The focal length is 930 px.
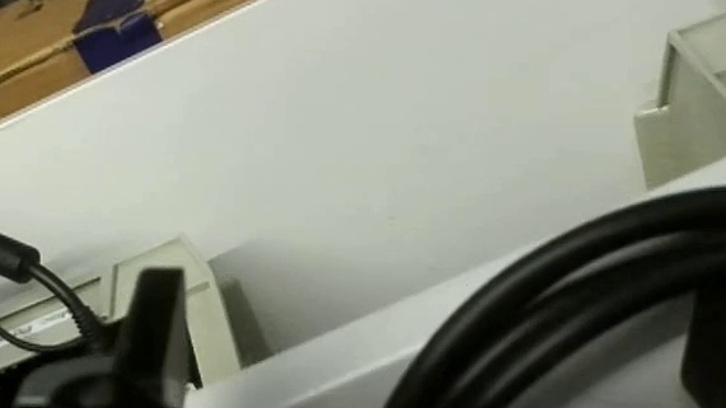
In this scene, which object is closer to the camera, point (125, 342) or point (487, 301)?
point (125, 342)

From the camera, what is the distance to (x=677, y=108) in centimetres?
47.7

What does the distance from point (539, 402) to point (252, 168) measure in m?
0.327

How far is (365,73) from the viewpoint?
1.551 ft

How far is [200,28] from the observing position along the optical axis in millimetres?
452

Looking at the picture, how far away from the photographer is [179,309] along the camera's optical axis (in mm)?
141

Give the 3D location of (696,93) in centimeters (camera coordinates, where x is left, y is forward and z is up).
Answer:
(-14.6, 43.6, 4.8)

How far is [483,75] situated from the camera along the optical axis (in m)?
0.484

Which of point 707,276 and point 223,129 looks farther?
point 223,129

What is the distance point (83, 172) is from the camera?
0.464m

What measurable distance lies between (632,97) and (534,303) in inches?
14.59

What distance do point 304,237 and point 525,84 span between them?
0.138m

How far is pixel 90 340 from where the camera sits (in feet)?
1.294

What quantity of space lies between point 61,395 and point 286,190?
38.1 centimetres

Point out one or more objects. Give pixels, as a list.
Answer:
- black cable (724, 212)

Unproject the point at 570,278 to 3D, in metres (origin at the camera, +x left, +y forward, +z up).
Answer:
(-0.034, 0.157, -0.013)

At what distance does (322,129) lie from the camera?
1.573 ft

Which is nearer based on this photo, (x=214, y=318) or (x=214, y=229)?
(x=214, y=318)
